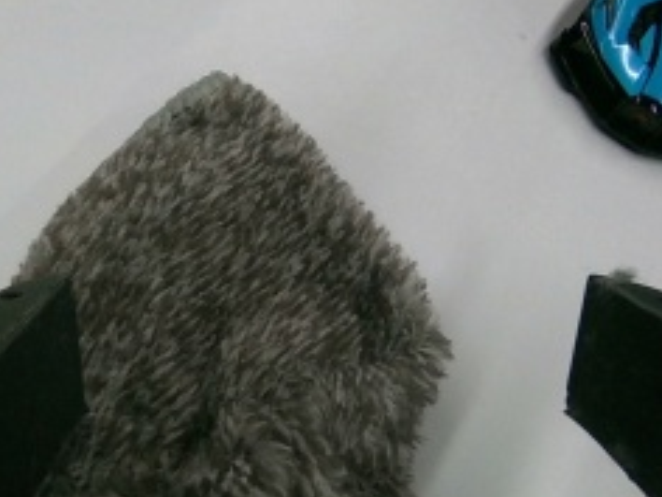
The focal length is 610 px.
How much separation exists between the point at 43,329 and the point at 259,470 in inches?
1.58

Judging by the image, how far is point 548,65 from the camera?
0.200 meters

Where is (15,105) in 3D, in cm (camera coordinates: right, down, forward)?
(-9.2, -4.2, 16.9)

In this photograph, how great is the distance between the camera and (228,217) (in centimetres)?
14.8

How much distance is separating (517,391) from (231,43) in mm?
130

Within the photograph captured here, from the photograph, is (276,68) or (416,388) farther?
(276,68)

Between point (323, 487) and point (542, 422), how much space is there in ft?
0.233

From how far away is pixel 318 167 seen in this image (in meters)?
0.158

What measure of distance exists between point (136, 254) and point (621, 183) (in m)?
0.139

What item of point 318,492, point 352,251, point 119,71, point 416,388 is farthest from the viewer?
point 119,71

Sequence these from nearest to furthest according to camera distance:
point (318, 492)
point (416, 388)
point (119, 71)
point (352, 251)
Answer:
point (318, 492), point (416, 388), point (352, 251), point (119, 71)

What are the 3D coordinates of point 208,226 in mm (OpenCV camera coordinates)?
(-29, -5, 144)

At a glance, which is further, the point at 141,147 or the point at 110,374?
the point at 141,147

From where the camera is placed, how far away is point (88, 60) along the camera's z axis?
0.179m

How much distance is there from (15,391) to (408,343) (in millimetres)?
81

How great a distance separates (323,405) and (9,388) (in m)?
0.068

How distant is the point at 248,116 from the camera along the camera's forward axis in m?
0.156

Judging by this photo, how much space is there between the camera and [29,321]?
75 mm

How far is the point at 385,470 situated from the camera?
0.129 m

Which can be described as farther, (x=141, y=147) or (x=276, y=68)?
(x=276, y=68)

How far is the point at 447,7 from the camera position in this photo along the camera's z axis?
20.5 centimetres

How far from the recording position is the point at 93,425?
10.9cm

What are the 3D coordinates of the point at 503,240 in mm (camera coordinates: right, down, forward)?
(47, -2, 173)
